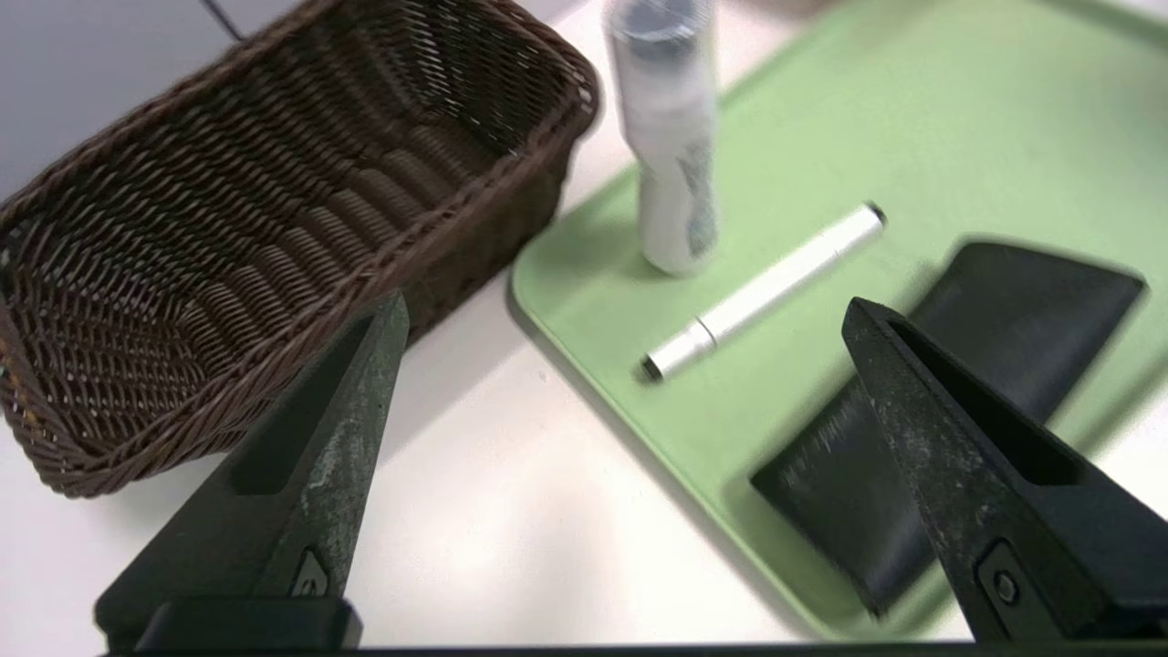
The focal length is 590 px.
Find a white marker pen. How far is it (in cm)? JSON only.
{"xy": [715, 325], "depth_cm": 29.4}
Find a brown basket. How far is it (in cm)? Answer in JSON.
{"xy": [338, 172], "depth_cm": 39.3}
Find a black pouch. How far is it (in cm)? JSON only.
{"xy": [1024, 308], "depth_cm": 24.3}
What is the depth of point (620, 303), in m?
0.327
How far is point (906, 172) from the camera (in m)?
0.327
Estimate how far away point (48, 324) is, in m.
0.288
